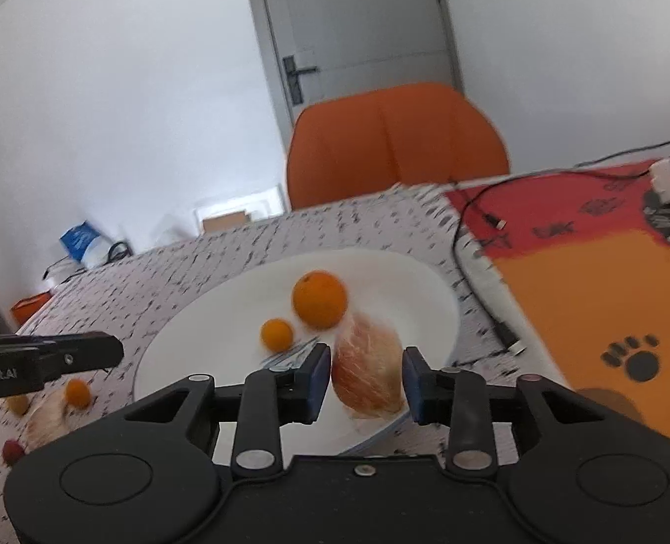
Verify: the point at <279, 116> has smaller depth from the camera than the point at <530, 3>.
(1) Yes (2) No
2
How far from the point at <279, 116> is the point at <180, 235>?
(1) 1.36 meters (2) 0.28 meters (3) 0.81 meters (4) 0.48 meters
3
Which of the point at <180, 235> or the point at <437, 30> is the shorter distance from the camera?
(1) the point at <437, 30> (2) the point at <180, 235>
1
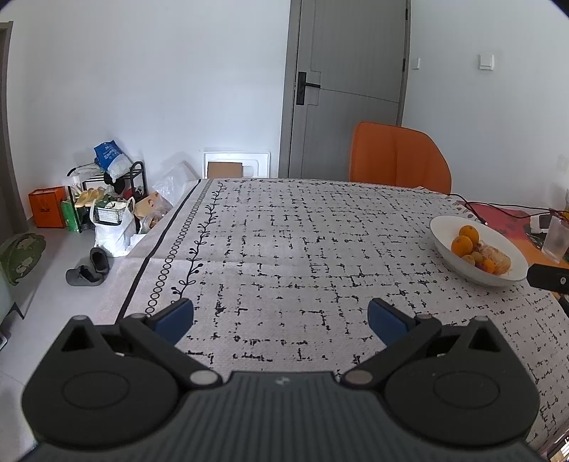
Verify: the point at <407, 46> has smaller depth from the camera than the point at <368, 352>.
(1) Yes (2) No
2
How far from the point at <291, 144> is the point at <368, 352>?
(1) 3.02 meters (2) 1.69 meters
2
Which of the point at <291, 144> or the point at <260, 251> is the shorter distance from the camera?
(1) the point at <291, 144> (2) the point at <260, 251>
2
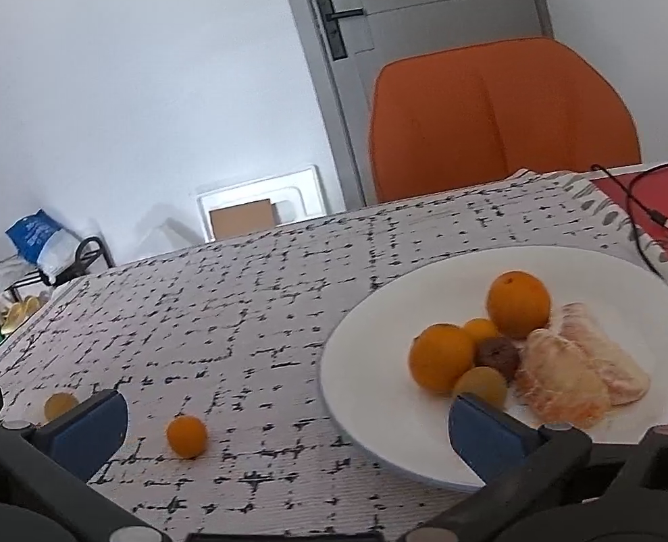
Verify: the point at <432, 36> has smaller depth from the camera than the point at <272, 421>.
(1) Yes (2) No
2
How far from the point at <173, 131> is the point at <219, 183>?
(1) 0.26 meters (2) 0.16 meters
1
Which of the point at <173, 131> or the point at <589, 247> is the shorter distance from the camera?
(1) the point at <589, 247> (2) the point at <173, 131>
1
